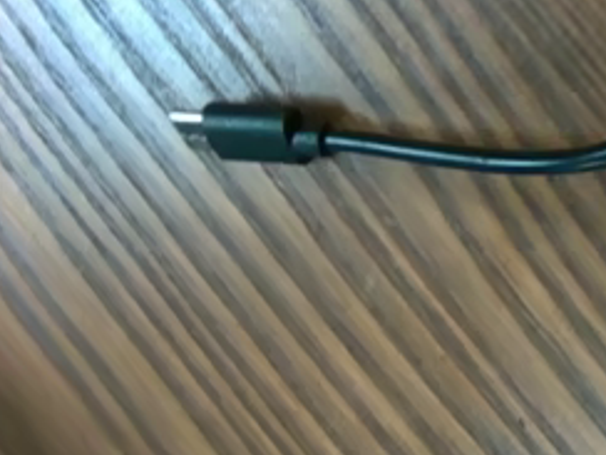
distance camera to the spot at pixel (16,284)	176 mm
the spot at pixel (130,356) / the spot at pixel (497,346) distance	76 mm
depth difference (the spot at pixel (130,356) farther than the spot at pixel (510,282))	45 mm
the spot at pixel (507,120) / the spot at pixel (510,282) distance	26 mm
